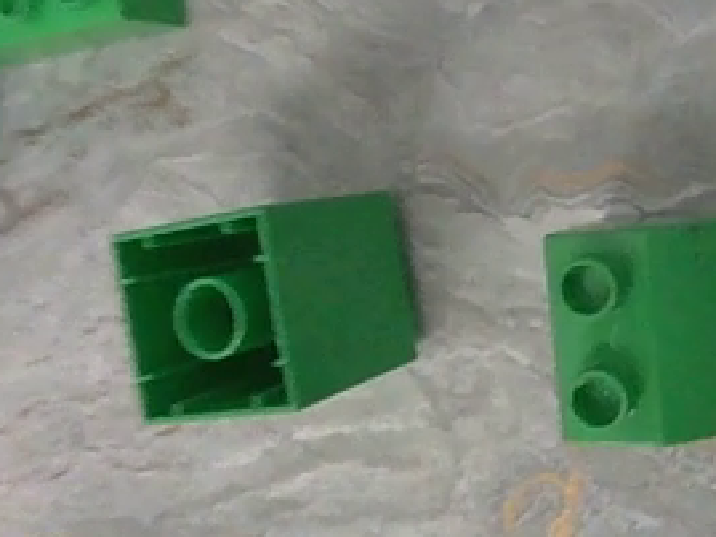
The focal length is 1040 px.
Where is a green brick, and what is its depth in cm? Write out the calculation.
Position in the image: (672, 312)
Opposite edges: (665, 224), (690, 440)
Apparent size = √((690 − 665)² + (440 − 224)²) = 217 px
Actual size ≈ 3.1 cm
Depth = focal length × actual size / apparent size = 1040 × 3.1 / 217 = 14.9 cm
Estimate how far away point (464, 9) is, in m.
0.187
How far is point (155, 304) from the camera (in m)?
0.172
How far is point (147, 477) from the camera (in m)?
0.225
